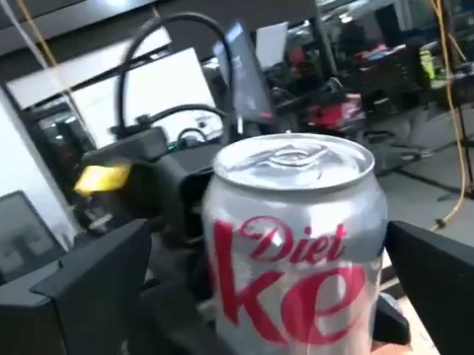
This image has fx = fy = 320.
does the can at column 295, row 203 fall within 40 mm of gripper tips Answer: yes
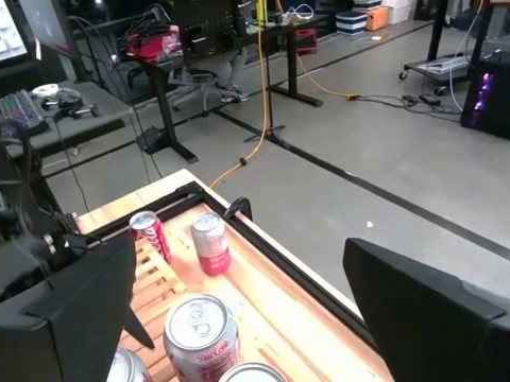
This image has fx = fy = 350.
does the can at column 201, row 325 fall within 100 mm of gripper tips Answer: no
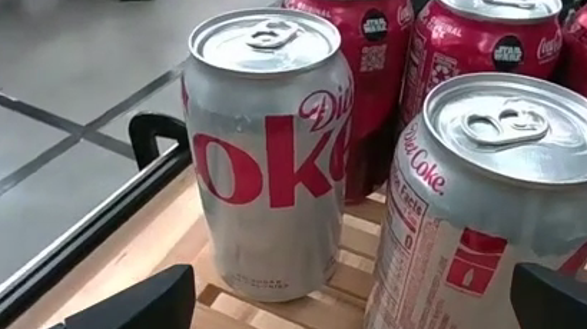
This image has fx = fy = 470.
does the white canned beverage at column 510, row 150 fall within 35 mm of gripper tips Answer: no
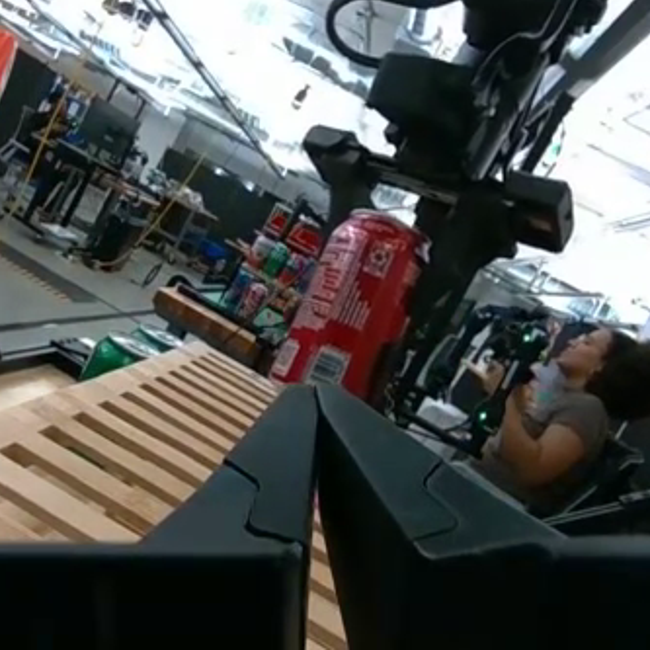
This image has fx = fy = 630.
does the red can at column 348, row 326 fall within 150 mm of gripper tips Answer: no
